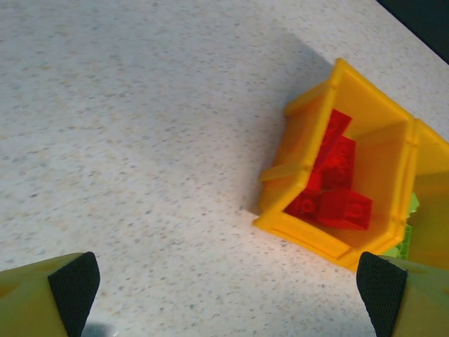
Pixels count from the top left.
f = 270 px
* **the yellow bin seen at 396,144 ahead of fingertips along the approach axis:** 8.7 inches
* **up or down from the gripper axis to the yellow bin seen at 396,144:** down
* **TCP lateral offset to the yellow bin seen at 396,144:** 7.4 inches right
